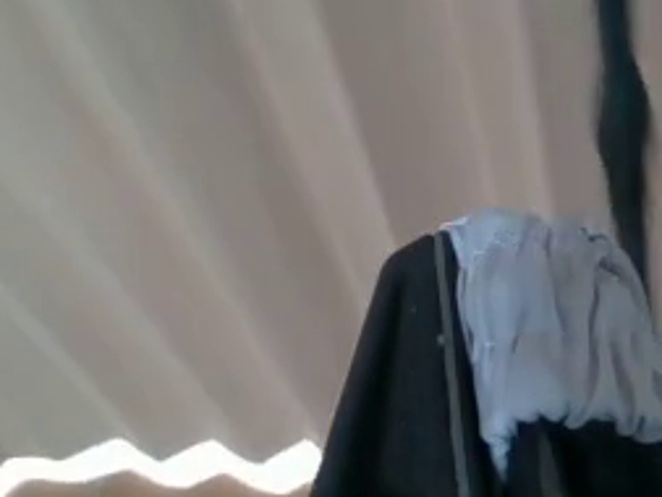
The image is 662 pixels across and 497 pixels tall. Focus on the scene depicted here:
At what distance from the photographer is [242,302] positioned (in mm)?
1072

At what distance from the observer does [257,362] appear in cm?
116.6

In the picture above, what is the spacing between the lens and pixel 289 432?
1.299m

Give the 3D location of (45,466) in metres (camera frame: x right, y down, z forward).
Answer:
(-0.509, 0.394, 1.548)

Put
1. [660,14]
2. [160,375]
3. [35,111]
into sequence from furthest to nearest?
[160,375] → [35,111] → [660,14]

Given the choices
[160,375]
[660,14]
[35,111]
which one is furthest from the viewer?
[160,375]

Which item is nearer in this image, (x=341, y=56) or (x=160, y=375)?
(x=341, y=56)

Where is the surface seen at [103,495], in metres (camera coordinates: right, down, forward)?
(-0.393, 0.431, 1.489)

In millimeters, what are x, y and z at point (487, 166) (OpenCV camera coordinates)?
(162, -84, 871)

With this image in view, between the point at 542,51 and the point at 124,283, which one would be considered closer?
the point at 542,51

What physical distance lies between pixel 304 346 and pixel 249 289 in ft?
0.417

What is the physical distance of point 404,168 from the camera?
2.894 feet

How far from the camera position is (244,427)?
4.306 ft

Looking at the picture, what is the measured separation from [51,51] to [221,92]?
16.3 cm

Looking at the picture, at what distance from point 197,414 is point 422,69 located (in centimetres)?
72.3

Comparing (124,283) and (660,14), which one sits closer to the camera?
(660,14)

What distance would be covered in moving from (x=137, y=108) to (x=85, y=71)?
0.191 ft

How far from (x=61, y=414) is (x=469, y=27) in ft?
3.183

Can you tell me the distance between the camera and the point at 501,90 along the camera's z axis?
78.6cm

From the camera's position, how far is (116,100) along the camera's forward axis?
87.0 cm

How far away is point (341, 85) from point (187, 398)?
641 millimetres

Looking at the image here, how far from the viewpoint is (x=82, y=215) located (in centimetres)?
101.5

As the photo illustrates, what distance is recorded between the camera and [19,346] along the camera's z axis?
1.265 m
